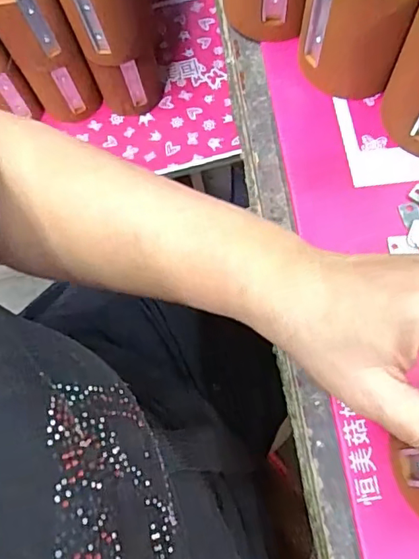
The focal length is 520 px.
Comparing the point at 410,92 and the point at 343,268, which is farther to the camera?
the point at 410,92

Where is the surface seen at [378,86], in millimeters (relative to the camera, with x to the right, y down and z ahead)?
(124, -141, 369)

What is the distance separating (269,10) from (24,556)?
0.382 metres

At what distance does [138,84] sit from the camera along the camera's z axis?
63.2 centimetres

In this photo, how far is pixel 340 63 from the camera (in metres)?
0.360

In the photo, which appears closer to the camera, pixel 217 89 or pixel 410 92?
pixel 410 92

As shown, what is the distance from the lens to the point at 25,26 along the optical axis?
52.9 cm

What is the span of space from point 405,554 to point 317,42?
12.80 inches

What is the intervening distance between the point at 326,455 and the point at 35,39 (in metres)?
0.498

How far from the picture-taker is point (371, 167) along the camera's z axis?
36.6cm

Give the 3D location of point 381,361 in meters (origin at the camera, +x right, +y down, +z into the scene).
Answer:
(0.065, 0.031, 0.199)

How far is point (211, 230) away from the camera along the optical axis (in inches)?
9.32

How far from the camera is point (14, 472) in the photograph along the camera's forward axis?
0.436ft

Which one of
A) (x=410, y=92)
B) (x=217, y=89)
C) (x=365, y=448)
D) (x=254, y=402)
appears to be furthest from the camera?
(x=217, y=89)

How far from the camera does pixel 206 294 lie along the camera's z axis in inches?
9.24

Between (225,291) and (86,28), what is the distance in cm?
43.5

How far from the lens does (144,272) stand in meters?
0.243

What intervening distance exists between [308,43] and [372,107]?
68 mm

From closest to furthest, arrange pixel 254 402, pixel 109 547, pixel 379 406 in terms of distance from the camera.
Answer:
1. pixel 109 547
2. pixel 379 406
3. pixel 254 402

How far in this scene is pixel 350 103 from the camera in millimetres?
383

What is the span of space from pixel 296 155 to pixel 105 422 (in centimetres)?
24.9

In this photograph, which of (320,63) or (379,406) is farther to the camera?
(320,63)

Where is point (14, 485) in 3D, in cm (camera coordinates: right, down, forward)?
(-4.7, 4.9, 13.2)
